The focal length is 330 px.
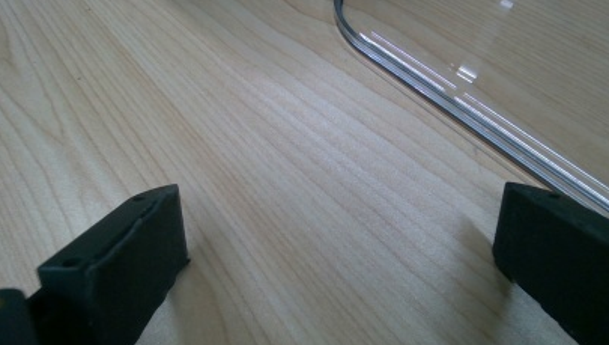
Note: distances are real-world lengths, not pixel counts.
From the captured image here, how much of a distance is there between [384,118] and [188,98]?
0.073m

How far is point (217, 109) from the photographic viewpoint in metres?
0.121

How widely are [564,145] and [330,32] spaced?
9.8cm

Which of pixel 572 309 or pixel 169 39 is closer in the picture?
pixel 572 309

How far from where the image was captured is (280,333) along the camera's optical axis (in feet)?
0.287

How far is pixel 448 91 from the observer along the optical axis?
124mm

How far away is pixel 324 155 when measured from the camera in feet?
0.367

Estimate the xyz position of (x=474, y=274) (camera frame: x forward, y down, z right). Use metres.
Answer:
(0.094, 0.030, 0.050)

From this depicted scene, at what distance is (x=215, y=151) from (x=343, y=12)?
0.085 metres

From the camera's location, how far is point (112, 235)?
6.1 centimetres

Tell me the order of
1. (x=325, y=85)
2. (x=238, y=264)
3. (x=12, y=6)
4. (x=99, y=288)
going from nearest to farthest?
(x=99, y=288)
(x=238, y=264)
(x=325, y=85)
(x=12, y=6)

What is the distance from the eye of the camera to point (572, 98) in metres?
0.122

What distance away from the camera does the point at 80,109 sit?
0.396 ft

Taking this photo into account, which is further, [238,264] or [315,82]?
[315,82]

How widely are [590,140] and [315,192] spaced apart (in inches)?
3.92

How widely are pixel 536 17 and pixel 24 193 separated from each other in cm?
21.1

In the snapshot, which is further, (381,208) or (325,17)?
(325,17)

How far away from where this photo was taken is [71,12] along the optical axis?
145mm

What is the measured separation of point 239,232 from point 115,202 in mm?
42

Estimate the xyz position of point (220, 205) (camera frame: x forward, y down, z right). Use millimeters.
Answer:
(104, 10, -27)

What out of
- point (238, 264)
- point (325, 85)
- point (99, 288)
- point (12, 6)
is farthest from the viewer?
point (12, 6)

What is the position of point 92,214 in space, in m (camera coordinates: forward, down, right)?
(0.102, 0.013, -0.067)

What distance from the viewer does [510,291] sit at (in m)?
0.092
